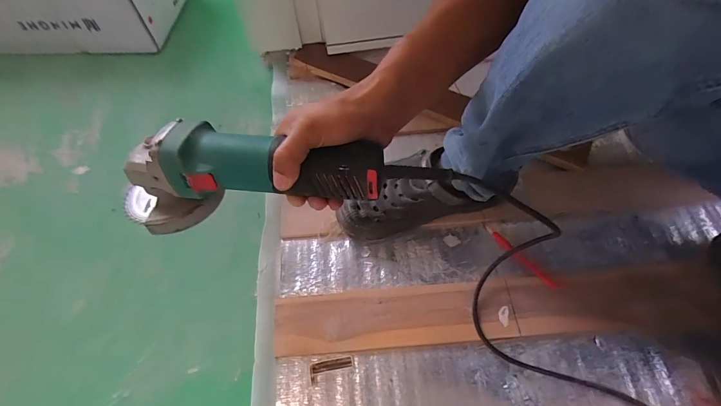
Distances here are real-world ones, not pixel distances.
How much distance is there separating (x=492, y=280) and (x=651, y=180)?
29.0 centimetres

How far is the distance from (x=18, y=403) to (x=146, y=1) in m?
0.733

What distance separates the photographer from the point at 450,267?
0.557 meters

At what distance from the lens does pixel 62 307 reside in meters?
0.572

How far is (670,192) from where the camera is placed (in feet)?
1.796

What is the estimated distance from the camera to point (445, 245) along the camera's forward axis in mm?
573

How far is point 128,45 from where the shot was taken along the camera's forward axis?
31.65 inches

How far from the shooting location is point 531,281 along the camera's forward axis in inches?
21.07

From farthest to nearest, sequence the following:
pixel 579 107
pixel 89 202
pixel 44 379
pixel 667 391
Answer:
pixel 89 202
pixel 44 379
pixel 667 391
pixel 579 107

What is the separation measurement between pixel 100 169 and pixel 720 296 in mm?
1027

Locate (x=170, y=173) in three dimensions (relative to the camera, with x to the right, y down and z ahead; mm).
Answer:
(-182, -28, 345)

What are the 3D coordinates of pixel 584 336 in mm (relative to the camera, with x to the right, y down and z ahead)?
(311, 185, 500)

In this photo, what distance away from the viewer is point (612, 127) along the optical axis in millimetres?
258

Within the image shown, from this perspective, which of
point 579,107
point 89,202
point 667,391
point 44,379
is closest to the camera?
point 579,107

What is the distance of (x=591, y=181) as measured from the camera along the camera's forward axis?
0.576m

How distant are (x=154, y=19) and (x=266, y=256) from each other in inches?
23.09

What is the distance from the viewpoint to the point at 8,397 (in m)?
0.518

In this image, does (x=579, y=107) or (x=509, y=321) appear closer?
(x=579, y=107)

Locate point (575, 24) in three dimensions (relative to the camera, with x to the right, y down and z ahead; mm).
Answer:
(123, -102, 206)

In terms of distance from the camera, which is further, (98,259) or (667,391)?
(98,259)

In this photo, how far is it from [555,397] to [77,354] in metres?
0.686

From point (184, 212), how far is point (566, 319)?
0.520 m
